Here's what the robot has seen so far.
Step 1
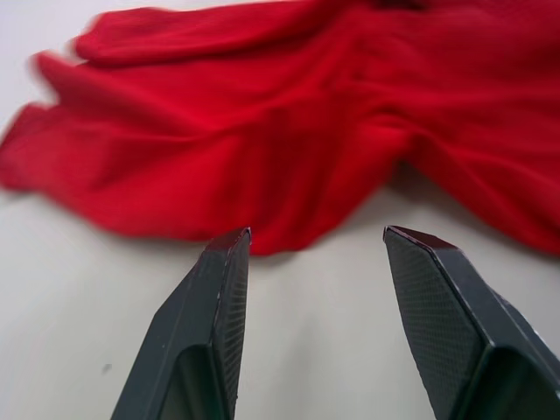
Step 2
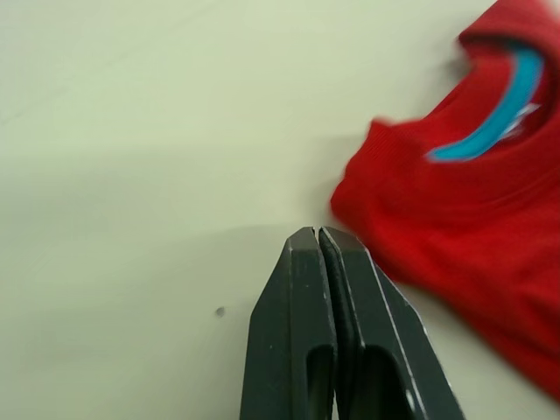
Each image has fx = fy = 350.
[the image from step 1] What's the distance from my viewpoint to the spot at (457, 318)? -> 62 millimeters
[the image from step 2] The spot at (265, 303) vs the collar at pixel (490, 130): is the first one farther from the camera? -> no
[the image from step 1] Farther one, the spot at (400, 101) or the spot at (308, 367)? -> the spot at (400, 101)
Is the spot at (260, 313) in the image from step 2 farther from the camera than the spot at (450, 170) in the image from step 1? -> no
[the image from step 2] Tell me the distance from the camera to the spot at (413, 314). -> 63 millimeters
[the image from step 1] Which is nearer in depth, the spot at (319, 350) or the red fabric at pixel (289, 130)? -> the spot at (319, 350)
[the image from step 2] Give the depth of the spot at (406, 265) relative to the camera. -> 98 millimeters
